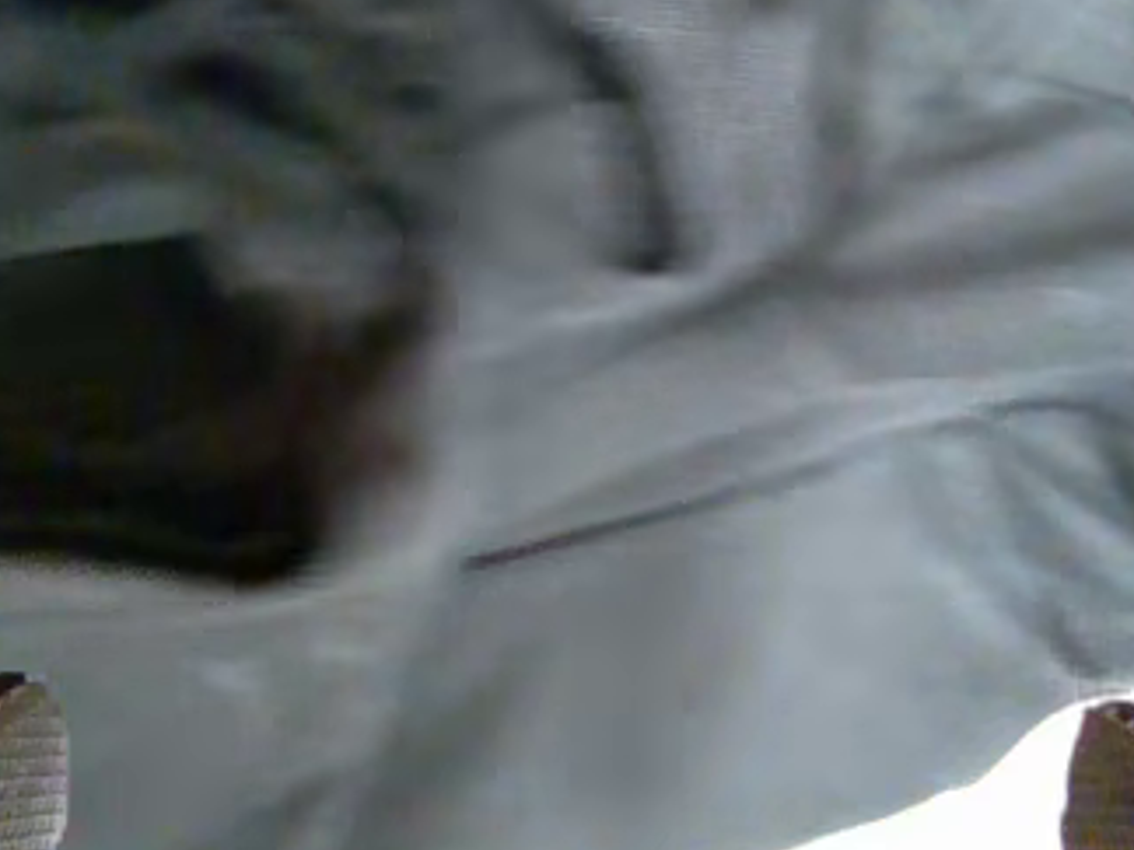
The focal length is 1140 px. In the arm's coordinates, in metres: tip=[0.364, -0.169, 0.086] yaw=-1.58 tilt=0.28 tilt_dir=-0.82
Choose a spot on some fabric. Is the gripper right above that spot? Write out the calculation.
Fabric: at (1002, 85)
Going straight down, the gripper lands at: (457, 426)
Gap right in the picture ≈ 0.077 m
Gap up in the picture ≈ 0.052 m
Picture right, in the arm's axes = (cos(yaw), sin(yaw)) = (cos(-1.58), sin(-1.58)) = (-0.009, -1.000)
Picture up, in the arm's axes = (-sin(yaw), cos(yaw)) = (1.000, -0.009)
Move = gap right × picture right + gap up × picture up = 0.077 × (-0.009, -1.000) + 0.052 × (1.000, -0.009) = (0.051, -0.077) m
Goal = tip + move = (0.364, -0.169) + (0.051, -0.077) = (0.415, -0.246) m
Distance to move = √(0.051² + (-0.077)²) = 0.092 m
Lined up (within 0.02 m)? 0.092 ≥ 0.02, so no
